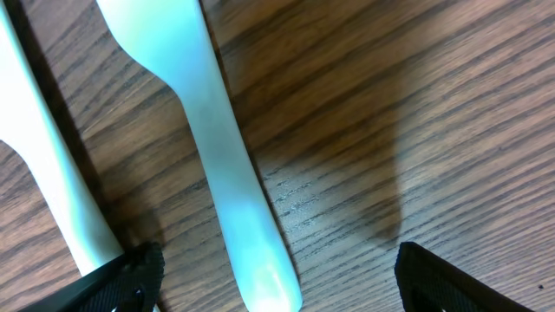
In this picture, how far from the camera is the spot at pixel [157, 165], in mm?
86 millimetres

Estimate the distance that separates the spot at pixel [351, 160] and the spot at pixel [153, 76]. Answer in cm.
6.1 centimetres

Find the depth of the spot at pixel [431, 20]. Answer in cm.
6.9 centimetres

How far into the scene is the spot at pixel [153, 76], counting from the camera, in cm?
7.4 centimetres

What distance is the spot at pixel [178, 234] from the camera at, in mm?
98 millimetres

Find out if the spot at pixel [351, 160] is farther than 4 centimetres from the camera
yes

